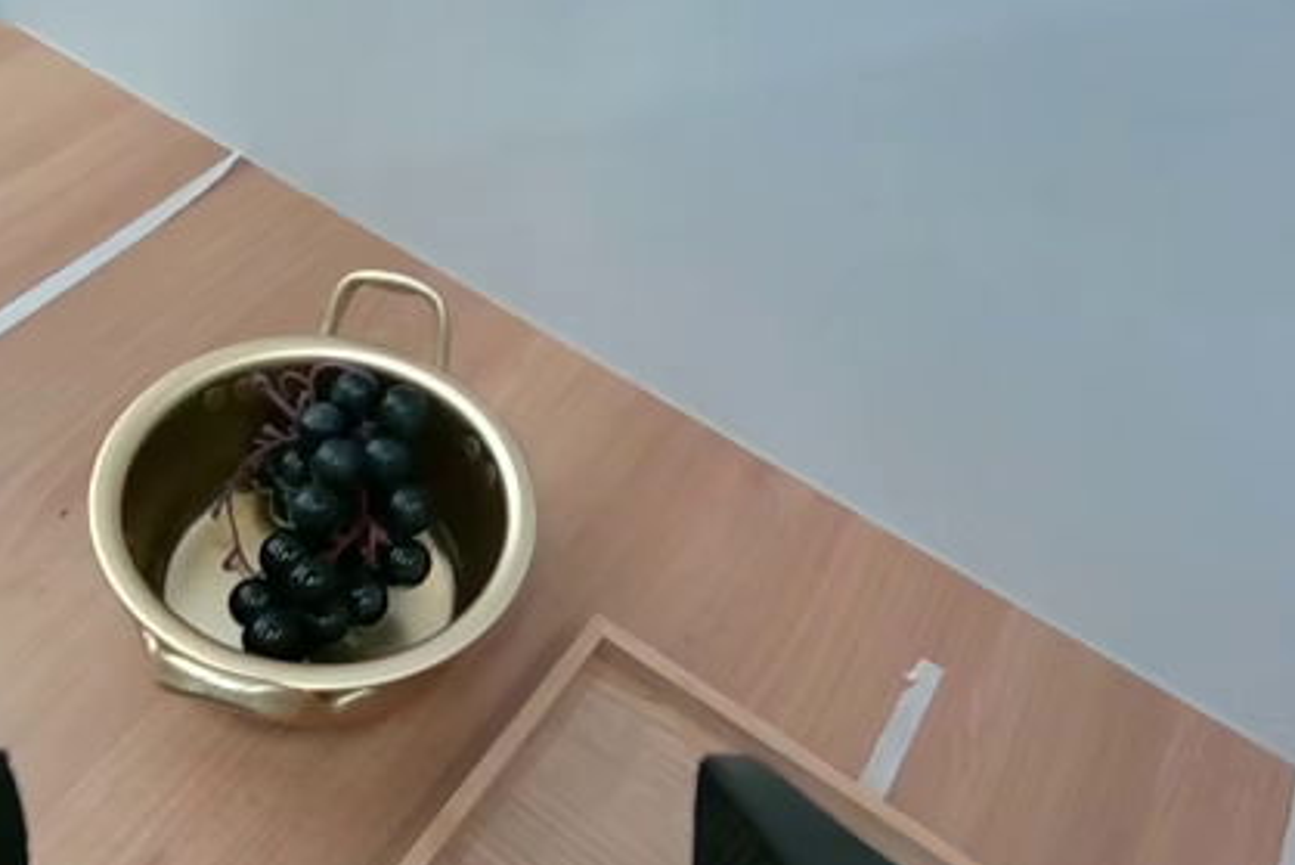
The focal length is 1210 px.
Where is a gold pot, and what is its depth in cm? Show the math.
Position in the image: (165, 457)
Edge pixels: (132, 613), (498, 424)
Apparent span = √((498 − 132)² + (613 − 424)²) = 412 px
Physical span ≈ 16.1 cm
Depth = focal length × physical span / apparent span = 1210 × 16.1 / 412 = 47.3 cm
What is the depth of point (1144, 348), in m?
0.449
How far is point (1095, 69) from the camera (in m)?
0.396
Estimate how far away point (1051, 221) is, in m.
0.438
